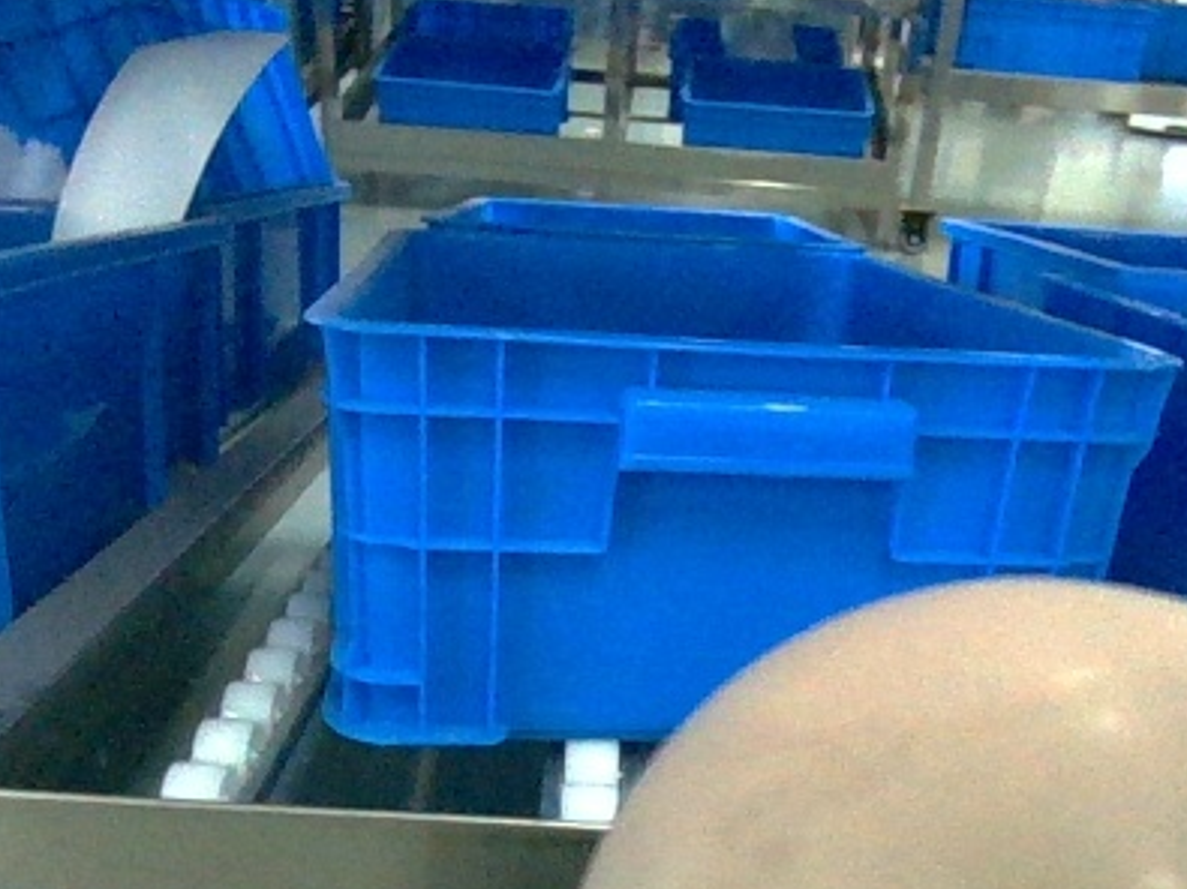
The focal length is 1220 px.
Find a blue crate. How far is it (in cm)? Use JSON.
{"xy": [632, 461], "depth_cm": 42.4}
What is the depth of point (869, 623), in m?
0.089
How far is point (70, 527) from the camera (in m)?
0.590
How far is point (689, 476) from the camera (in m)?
0.451
